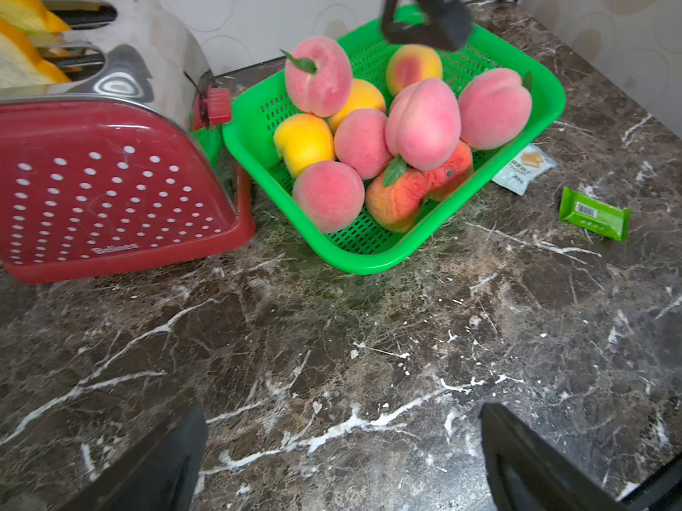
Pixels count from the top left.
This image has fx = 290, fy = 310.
### How does the arm need to move the fingertips, in the gripper frame, to reach the toaster, in centimetres?
20.8 centimeters left, 2.9 centimeters up, 16.8 centimeters forward

### Looking at the gripper, is the green wrapper off to its left or its right?
right

### Looking at this frame, how far are the fingertips from the peach @ (495, 100), in centimetres?
about 32.7 centimeters

### Along the approach direction, how far is the green wrapper past the fingertips, in centimetres?
about 29.7 centimeters

